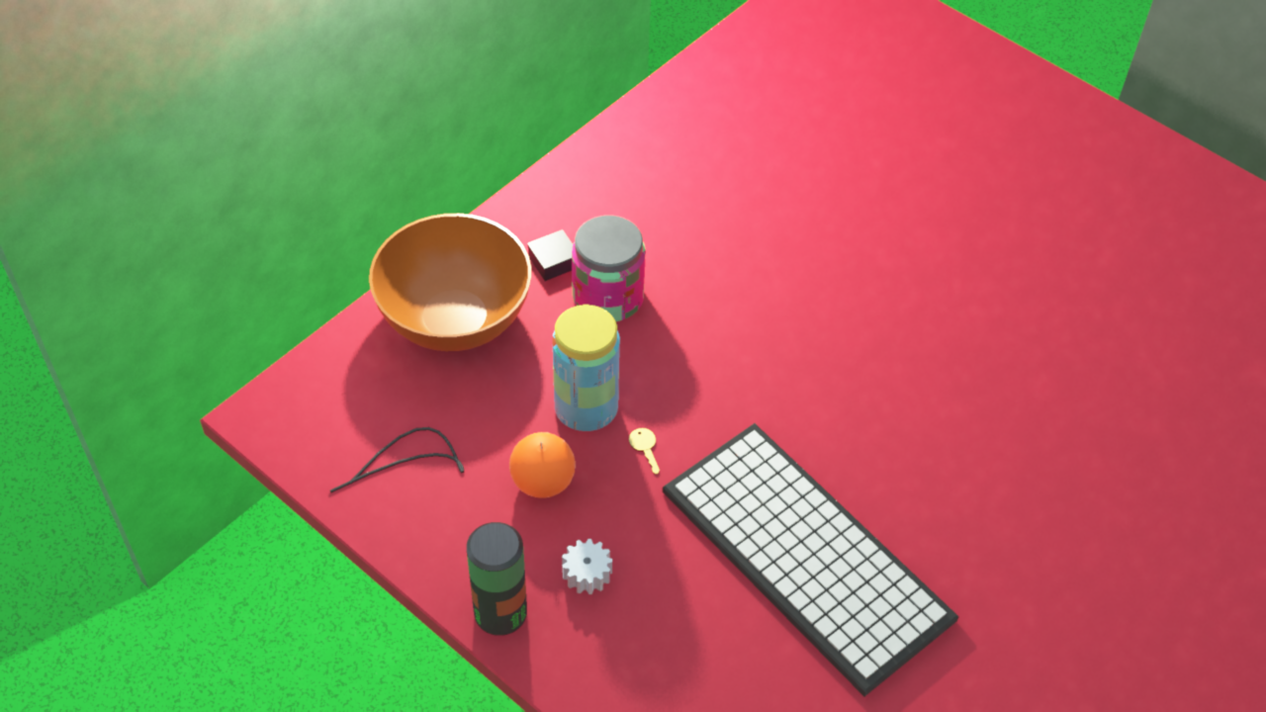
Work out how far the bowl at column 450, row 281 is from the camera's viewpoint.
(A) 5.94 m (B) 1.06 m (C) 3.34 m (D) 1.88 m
D
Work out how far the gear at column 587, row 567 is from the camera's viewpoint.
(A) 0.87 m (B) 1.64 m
B
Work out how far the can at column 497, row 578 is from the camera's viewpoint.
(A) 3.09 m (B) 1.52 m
B
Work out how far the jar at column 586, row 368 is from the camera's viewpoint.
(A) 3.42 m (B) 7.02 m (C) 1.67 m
C
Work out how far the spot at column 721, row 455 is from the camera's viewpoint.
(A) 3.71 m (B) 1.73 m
B
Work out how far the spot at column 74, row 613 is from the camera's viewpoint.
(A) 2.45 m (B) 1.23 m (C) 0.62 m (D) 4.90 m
A
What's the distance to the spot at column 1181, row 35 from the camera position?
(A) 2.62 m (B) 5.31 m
A
